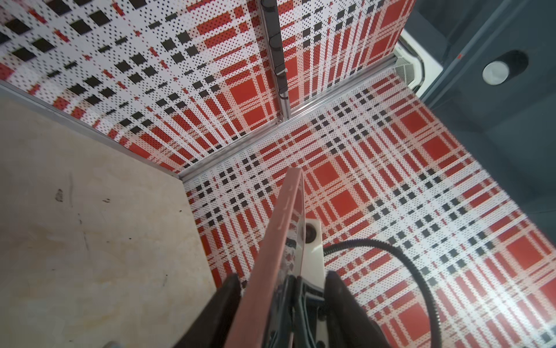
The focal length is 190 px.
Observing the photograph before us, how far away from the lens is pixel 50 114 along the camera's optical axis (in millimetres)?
363

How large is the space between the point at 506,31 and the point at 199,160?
2.373 metres

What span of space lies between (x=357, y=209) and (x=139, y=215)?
0.613 m

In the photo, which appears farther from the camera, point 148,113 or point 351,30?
point 351,30

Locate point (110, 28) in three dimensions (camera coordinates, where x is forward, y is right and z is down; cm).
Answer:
(34.1, -30.0, -23.4)

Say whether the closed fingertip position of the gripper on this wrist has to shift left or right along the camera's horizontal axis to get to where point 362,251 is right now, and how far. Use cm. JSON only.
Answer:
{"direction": "right", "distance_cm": 25.4}

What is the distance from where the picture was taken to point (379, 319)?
0.563m

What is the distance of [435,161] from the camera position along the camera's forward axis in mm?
672

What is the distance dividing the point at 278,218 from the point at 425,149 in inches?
30.75

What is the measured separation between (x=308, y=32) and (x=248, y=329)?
1.960 ft

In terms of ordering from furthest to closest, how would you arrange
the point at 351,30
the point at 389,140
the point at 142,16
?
the point at 389,140, the point at 351,30, the point at 142,16

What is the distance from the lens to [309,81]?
2.213ft

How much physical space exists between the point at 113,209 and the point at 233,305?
1.407 ft

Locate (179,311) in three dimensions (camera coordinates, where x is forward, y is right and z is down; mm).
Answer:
(409, -215, 274)

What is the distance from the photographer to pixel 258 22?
17.18 inches

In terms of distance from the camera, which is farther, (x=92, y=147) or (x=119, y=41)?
(x=92, y=147)

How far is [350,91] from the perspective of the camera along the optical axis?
2.589ft

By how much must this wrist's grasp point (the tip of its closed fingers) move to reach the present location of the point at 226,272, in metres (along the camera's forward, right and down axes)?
(0.559, -0.184, 0.263)

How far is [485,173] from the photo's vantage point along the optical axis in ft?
2.103

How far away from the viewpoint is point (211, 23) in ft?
1.314

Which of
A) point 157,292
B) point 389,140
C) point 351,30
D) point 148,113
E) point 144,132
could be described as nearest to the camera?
point 157,292

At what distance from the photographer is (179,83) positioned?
0.477 metres

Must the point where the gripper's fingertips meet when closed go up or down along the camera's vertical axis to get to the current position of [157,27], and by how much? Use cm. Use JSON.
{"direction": "up", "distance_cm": 30.6}

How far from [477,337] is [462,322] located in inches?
1.62

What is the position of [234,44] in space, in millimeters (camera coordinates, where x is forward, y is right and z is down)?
(457, -110, -278)

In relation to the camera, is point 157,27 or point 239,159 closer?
point 157,27

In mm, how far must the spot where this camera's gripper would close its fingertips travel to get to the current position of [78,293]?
341
